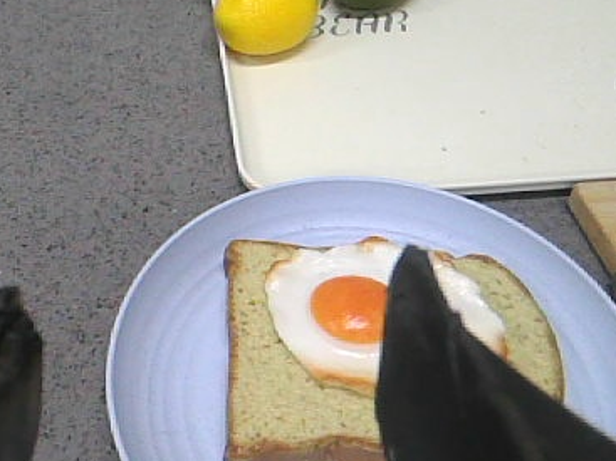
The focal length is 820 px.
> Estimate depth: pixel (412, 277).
11.5 centimetres
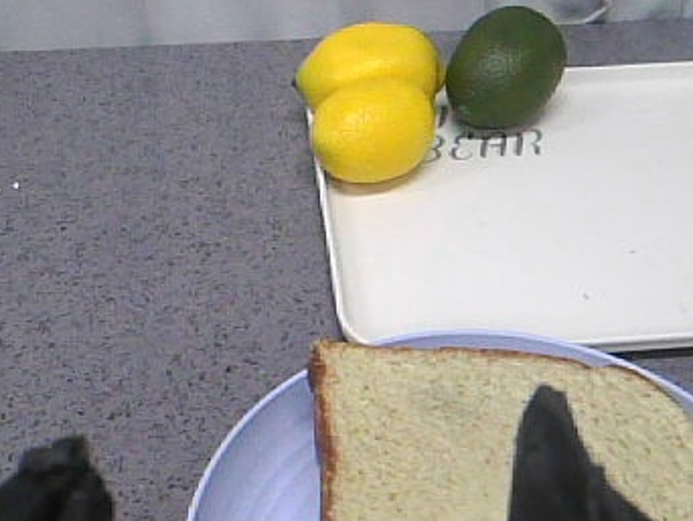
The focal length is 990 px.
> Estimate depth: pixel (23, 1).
69.4 centimetres
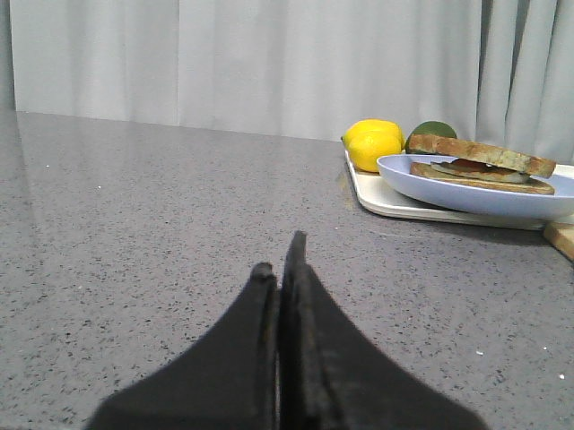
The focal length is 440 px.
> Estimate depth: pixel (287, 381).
9.0 centimetres
